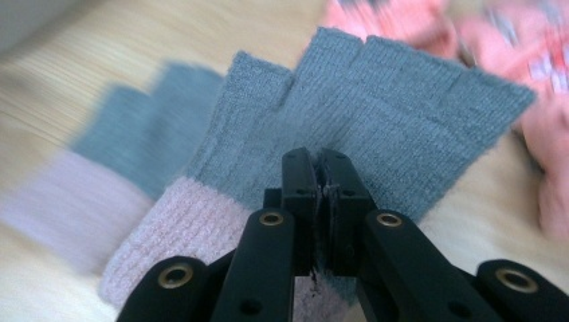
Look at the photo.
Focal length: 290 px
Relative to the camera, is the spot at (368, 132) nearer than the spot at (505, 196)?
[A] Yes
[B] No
[A] Yes
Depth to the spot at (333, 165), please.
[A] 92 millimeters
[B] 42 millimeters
[A] 92 millimeters
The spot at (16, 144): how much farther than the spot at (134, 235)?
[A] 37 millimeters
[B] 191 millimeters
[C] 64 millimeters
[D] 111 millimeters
[C] 64 millimeters
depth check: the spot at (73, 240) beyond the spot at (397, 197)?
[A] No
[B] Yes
[B] Yes
